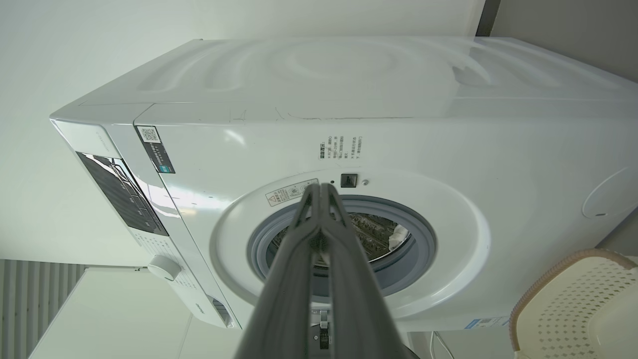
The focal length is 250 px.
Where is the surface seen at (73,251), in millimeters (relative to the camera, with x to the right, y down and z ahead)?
(-1304, 405, 1249)

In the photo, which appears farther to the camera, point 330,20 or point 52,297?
point 52,297

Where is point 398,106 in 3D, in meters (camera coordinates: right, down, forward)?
(0.091, -0.079, 0.277)

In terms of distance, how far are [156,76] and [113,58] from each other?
0.562 m

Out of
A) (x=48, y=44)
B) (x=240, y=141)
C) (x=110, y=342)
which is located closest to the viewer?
(x=240, y=141)

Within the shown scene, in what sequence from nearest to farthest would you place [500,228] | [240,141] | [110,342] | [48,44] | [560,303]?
[240,141] → [500,228] → [560,303] → [48,44] → [110,342]

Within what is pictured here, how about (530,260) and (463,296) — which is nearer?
(530,260)

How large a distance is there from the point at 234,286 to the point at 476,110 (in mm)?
519

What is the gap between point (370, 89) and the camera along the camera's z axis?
32.2 cm

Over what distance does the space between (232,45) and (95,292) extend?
1.499 m

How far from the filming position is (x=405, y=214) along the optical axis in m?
0.370

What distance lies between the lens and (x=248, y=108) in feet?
0.916

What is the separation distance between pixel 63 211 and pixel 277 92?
1.369m

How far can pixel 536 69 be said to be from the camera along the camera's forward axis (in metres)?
0.403

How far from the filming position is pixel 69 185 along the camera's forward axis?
3.209 ft

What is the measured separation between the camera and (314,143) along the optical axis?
0.895 feet

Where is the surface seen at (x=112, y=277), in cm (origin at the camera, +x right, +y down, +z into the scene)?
(-113.5, 56.5, 130.8)

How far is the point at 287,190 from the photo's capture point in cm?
34.3

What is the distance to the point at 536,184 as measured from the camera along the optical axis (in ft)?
1.020

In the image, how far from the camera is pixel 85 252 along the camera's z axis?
4.108 feet

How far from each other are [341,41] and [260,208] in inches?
19.11

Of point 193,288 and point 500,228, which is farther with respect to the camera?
point 193,288

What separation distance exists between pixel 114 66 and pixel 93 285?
122.1 cm
